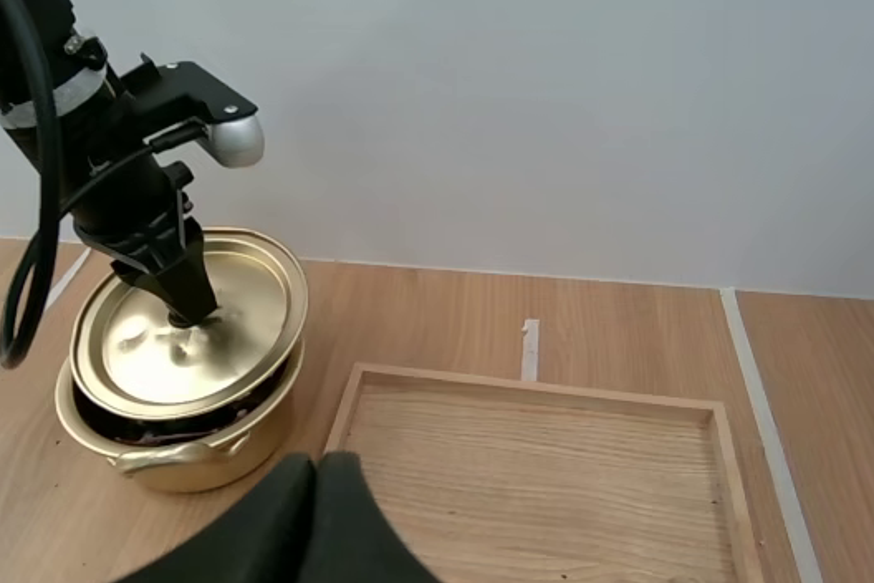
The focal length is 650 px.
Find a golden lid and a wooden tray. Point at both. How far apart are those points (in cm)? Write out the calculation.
Golden lid: at (146, 368), depth ≈ 42.5 cm
Wooden tray: at (576, 509), depth ≈ 40.2 cm
Gap in the image plane ≈ 29.1 cm
Depth gap = 42.5 - 40.2 = 2.3 cm
Straight-line distance = sqrt(gap in the image plane^2 + depth gap^2) = sqrt(29.1^2 + 2.3^2) = 29.2 cm
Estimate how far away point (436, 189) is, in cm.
54.8
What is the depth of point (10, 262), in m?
0.662
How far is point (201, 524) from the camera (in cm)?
42.0
